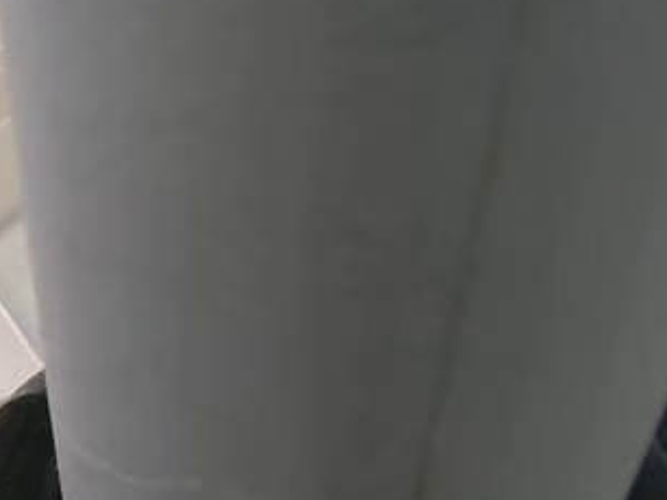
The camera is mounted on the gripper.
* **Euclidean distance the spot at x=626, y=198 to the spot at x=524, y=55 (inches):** 0.4
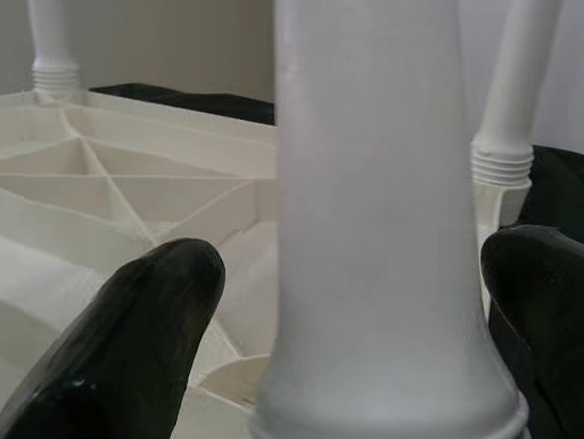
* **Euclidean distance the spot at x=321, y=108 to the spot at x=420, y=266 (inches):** 1.2
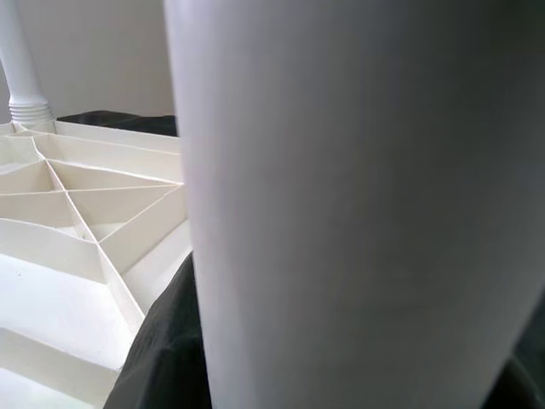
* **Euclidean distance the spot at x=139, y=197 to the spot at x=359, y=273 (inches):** 11.5
